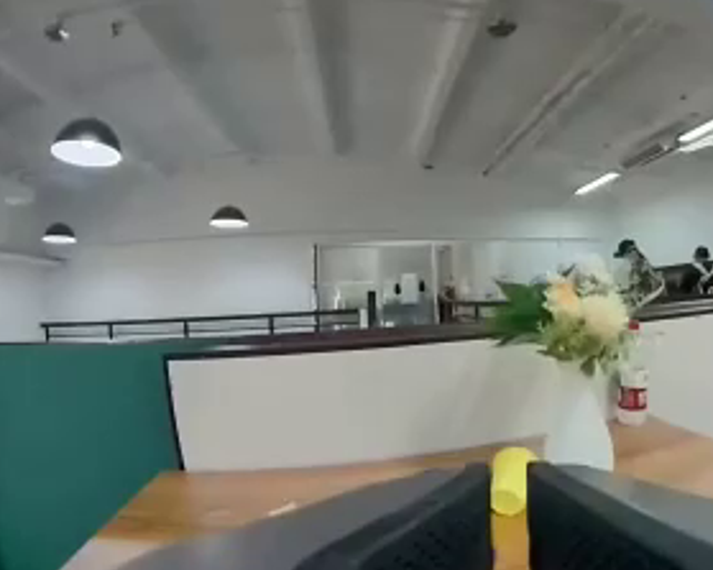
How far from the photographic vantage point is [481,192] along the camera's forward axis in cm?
540.6

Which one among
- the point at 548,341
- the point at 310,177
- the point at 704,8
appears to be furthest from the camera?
the point at 310,177

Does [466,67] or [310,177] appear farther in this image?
[310,177]

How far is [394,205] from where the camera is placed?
5684 millimetres

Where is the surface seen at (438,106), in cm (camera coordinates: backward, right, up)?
(-413.0, 82.8, 205.3)

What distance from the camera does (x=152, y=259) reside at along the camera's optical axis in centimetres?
571.2

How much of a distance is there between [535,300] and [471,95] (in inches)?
167.37

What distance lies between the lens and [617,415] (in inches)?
26.05

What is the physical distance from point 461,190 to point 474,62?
2313mm

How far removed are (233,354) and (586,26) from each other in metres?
3.685

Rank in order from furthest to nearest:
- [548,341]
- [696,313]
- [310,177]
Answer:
[310,177]
[696,313]
[548,341]

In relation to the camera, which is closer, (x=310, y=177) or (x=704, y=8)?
(x=704, y=8)

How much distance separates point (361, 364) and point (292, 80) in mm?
4026

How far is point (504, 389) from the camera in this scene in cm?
69.1

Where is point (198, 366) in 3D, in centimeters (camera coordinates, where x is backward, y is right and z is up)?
(-71.9, -28.8, -14.3)

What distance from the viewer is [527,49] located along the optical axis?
306.0 cm

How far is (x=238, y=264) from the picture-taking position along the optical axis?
5778 millimetres

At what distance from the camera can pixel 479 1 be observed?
8.366 ft

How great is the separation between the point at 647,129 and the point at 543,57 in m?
2.030

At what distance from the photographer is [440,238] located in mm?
5603

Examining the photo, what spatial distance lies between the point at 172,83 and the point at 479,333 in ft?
14.392

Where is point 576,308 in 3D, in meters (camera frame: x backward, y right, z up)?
(-0.407, 0.258, -0.029)

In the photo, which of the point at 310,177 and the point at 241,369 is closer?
the point at 241,369
